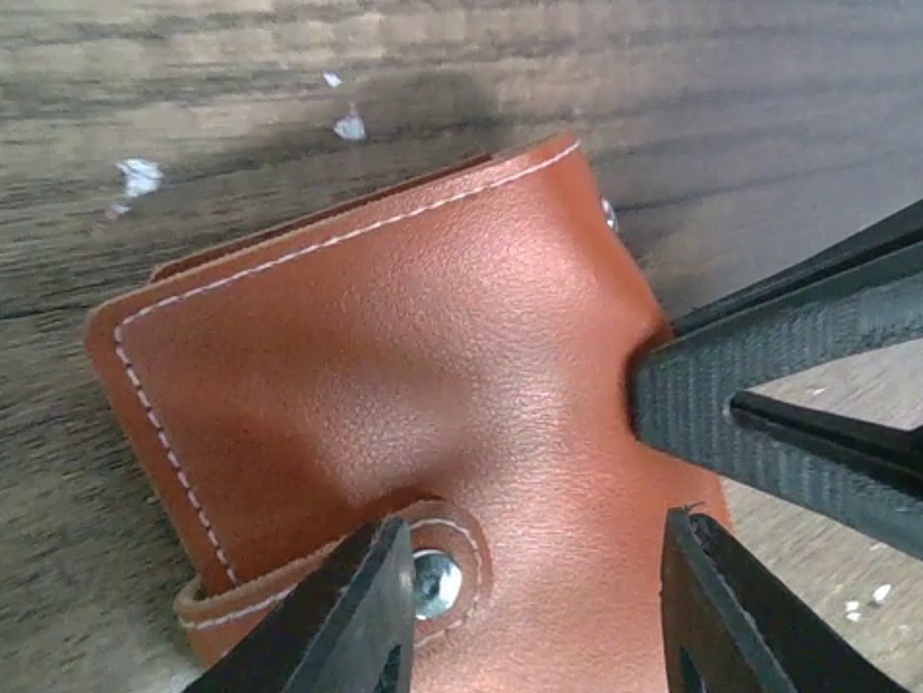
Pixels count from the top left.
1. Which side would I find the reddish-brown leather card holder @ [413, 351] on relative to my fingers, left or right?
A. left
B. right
A. left
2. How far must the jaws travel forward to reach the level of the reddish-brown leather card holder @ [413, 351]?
0.021 meters
